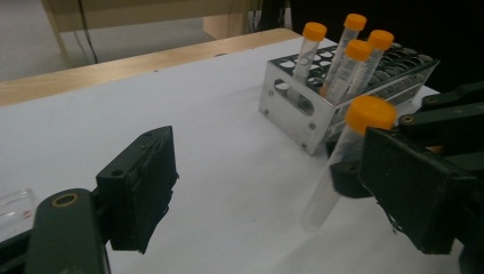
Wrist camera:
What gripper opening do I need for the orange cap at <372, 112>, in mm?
~20 mm.
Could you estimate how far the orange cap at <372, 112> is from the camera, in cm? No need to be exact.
~11 cm.
